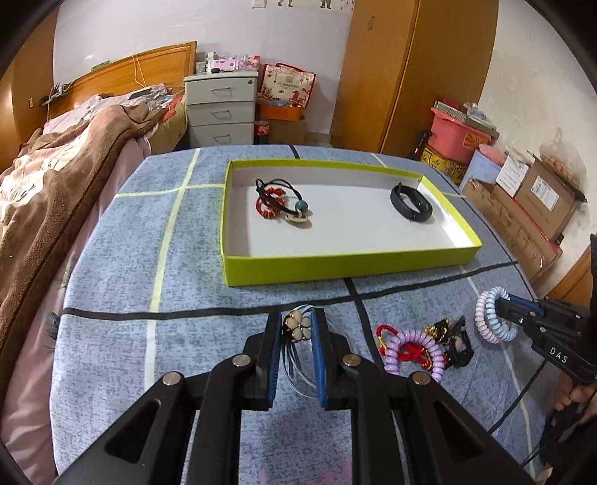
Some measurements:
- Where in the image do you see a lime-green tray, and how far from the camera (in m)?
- [347, 261], 0.167 metres
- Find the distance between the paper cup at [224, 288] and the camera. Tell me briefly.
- No paper cup in view, so I can't say.
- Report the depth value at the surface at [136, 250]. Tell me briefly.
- 0.176 metres, roughly.
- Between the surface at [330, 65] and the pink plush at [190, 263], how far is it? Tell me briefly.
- There isn't a pink plush in this view.
